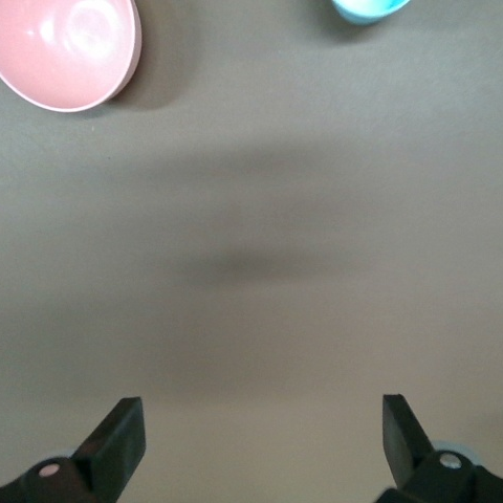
Relative to my gripper, is the pink bowl at pixel (53, 47) on the left or the right? left
tcp to the pink bowl at pixel (53, 47) along the approach axis, how far
[millimeters] ~228 mm
